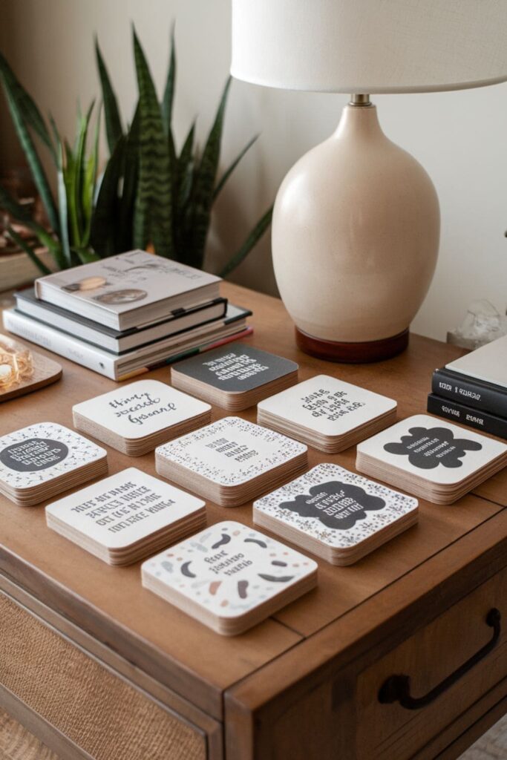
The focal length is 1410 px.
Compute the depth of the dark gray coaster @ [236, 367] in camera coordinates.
Approx. 4.6 ft
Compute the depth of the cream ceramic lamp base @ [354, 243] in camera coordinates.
Approx. 4.5 ft
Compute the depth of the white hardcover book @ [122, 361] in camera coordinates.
Approx. 4.6 ft
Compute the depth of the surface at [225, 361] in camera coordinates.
Approx. 4.6 ft
